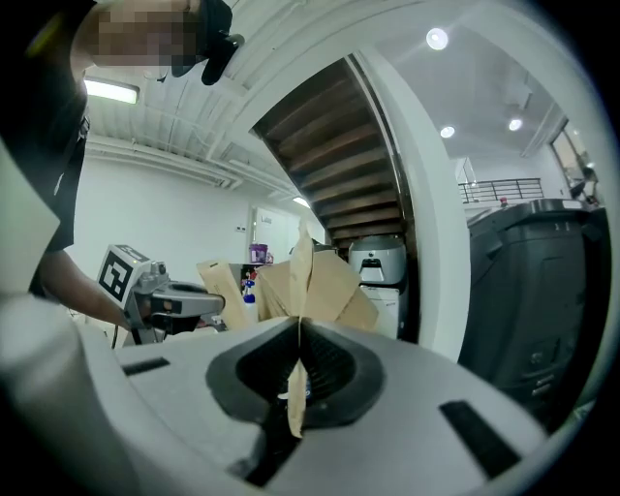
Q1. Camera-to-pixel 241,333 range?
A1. 8.0 centimeters

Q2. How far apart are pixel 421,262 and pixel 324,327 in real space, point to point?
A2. 140.4 centimeters

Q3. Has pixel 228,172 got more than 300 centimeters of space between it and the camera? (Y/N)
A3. N

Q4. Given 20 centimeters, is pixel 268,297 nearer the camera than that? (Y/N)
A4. N

